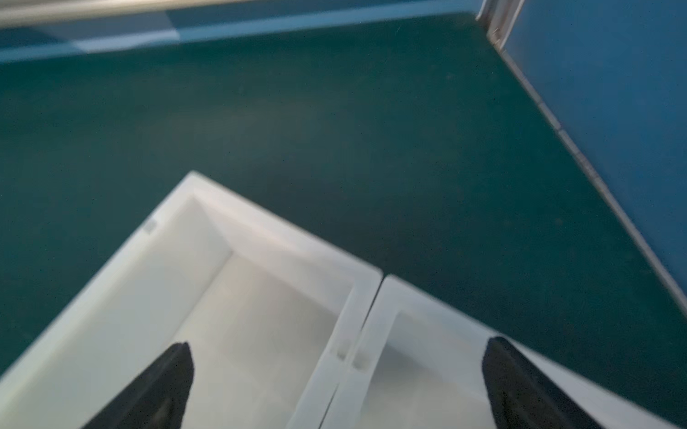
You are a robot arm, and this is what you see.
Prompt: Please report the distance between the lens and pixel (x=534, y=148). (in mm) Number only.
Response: 283

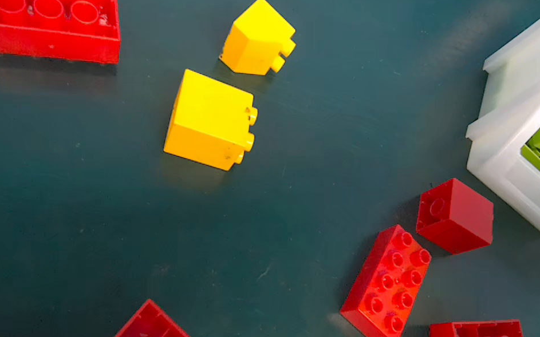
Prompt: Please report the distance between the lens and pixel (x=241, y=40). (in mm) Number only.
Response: 233

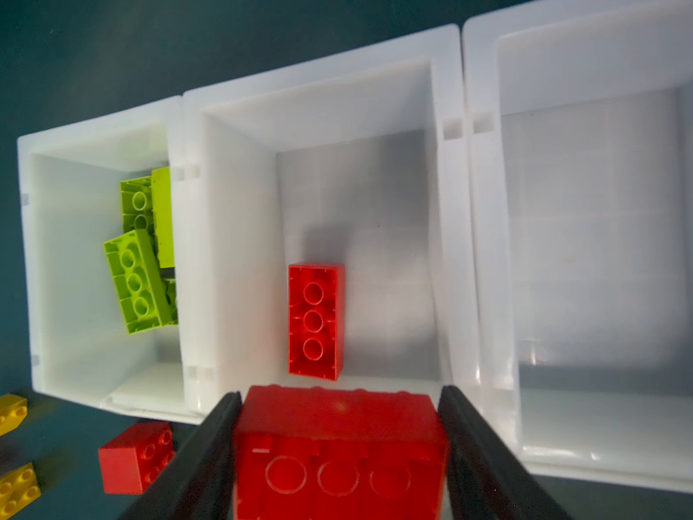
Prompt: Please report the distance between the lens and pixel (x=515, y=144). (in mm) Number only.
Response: 167

